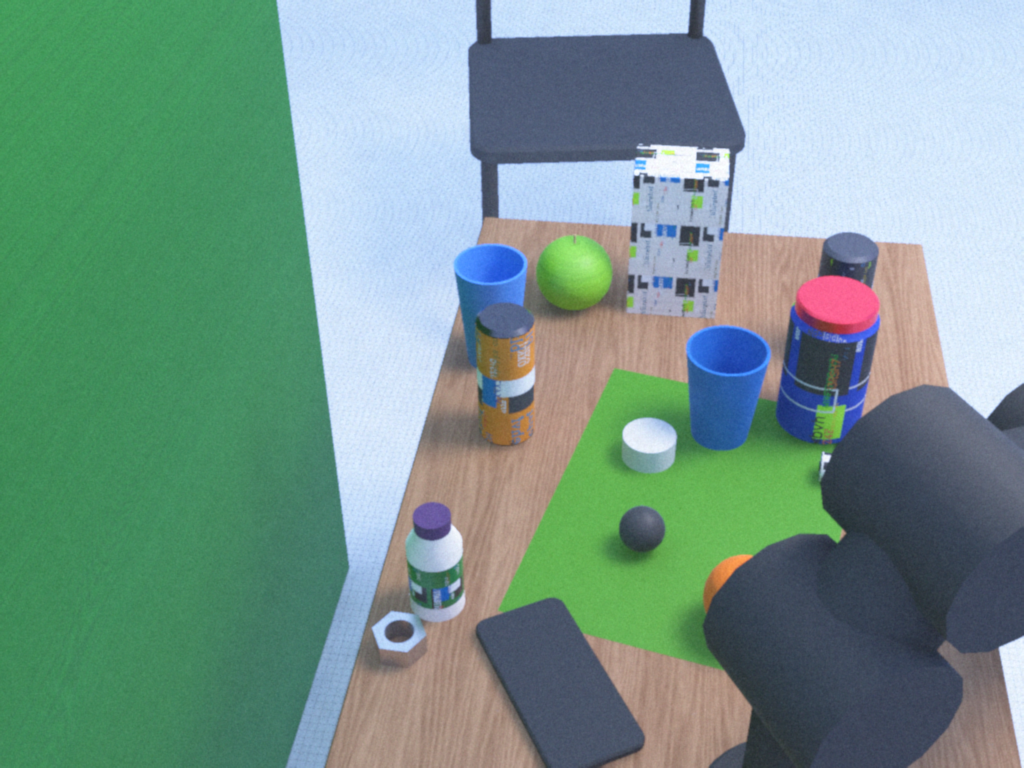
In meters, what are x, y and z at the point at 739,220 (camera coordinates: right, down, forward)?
(0.474, -0.341, 2.762)

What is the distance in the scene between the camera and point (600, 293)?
1.390m

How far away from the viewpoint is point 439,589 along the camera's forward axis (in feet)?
3.470

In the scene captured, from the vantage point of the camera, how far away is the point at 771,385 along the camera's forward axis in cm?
131.6

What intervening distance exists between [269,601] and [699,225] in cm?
69.0

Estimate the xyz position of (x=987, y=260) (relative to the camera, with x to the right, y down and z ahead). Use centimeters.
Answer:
(94.5, -24.6, 263.4)

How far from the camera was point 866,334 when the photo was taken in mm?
1169

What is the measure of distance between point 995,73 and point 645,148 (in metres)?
2.268

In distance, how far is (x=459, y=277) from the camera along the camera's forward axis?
127.2cm

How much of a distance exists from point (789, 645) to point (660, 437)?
1.551 feet

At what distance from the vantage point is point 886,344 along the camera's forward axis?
1.366 meters

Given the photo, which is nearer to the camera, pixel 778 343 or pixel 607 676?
pixel 607 676

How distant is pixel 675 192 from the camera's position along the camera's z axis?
131.6 centimetres

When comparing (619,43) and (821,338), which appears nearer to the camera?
(821,338)

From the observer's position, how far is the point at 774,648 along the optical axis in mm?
763

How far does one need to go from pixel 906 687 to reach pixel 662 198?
2.267 ft

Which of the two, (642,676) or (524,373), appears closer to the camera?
(642,676)
